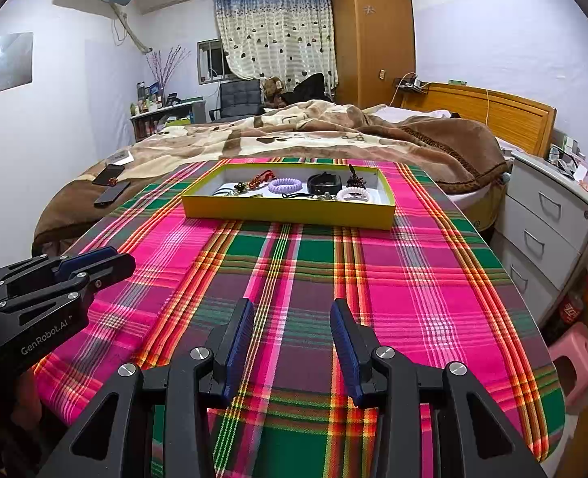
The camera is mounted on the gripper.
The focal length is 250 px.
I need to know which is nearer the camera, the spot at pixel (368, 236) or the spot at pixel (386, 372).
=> The spot at pixel (386, 372) is the nearer one.
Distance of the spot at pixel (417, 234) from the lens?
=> I'd say 0.281 meters.
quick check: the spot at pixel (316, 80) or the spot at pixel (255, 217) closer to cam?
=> The spot at pixel (255, 217).
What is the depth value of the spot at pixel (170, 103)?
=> Roughly 2.146 meters from the viewpoint.
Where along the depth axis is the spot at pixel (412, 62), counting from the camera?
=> 1.619 meters or so.
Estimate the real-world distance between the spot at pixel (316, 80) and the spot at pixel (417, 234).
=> Close to 2.677 meters.
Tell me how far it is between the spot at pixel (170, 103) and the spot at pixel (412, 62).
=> Best guess: 2.440 meters.
